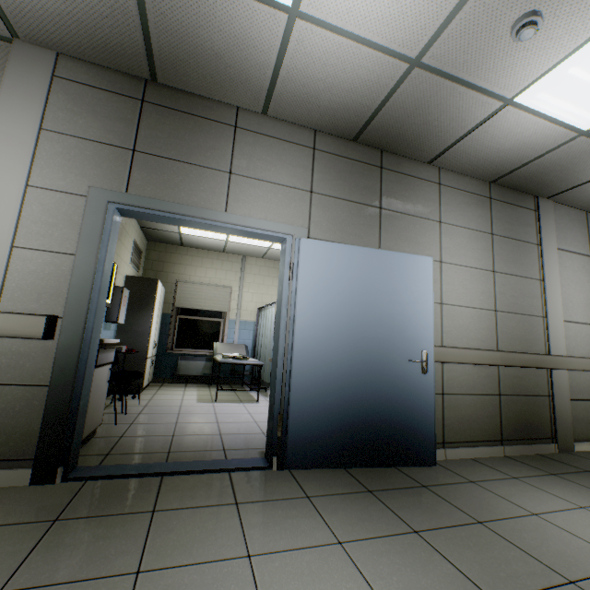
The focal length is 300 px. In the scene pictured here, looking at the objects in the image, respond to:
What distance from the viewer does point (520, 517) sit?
200 cm

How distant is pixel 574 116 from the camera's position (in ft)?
8.91

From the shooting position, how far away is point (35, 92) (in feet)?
7.66

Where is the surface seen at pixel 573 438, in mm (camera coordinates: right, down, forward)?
(3471, 1784, 3672)

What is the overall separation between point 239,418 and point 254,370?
2.79 metres

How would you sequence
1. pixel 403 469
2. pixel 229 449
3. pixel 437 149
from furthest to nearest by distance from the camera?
pixel 437 149, pixel 229 449, pixel 403 469

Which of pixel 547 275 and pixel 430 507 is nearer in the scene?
pixel 430 507

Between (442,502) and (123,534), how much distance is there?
2066mm

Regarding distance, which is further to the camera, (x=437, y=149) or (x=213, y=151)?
(x=437, y=149)

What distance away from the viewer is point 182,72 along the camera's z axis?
8.32 ft

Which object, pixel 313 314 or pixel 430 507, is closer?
pixel 430 507

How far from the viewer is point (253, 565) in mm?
1409

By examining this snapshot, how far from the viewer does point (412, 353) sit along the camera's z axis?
113 inches

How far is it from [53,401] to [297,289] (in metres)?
2.01

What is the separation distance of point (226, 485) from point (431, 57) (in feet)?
11.8

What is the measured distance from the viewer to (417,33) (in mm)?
2104

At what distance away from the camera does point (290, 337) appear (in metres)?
2.68

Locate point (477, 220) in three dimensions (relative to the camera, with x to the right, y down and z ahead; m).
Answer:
(2.27, -0.92, 3.68)

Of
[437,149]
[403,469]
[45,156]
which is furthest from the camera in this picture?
[437,149]

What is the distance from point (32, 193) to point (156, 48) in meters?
1.49

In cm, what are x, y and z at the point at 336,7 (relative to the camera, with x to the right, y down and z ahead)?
(28, -193, 198)

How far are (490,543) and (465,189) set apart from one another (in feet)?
11.6

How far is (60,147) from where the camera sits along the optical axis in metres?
2.36
